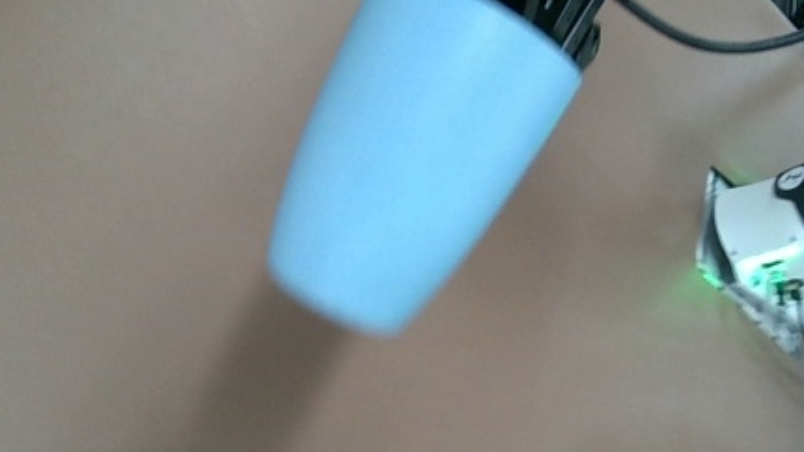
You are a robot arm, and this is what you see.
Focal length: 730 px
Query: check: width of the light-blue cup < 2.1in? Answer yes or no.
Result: No
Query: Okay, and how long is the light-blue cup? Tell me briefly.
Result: About 5.4in.
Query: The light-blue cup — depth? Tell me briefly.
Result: 10.5in, roughly.
